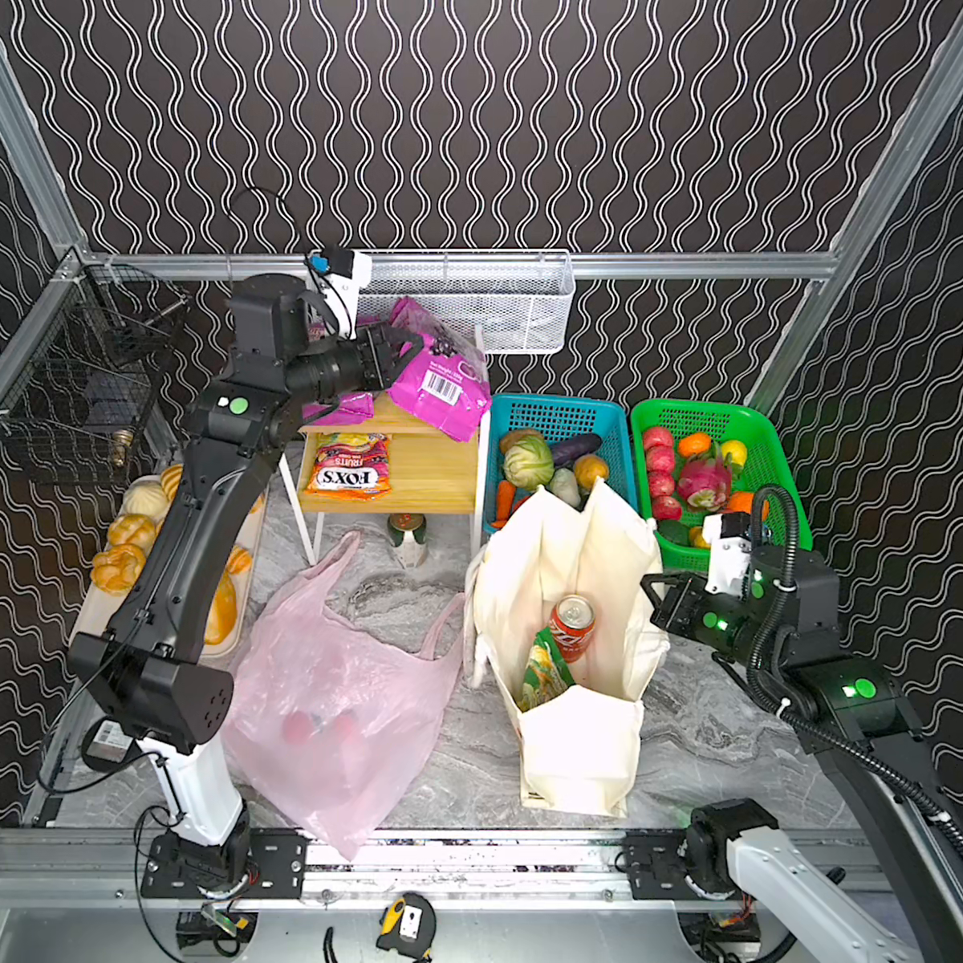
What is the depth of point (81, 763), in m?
0.834
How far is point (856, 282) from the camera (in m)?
0.937
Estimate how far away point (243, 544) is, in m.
1.066
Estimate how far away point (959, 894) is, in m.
0.408
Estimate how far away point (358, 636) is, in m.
0.930
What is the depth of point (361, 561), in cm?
105.4
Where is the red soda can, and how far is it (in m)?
(573, 616), 0.862 m
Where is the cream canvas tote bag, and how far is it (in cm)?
(578, 750), 66.5 cm
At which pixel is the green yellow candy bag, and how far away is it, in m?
(547, 674), 0.823 m
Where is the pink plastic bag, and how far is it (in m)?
(341, 716), 0.882 m
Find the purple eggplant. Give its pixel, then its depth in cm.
(563, 453), 115.8 cm
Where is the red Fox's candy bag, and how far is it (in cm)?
(354, 466), 94.3 cm
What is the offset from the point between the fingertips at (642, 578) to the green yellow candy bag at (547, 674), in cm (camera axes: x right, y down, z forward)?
-9.5, 14.3, 9.4
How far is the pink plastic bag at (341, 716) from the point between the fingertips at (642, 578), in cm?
47.1
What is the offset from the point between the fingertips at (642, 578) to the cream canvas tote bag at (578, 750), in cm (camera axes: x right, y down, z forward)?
-9.5, 18.4, -6.5
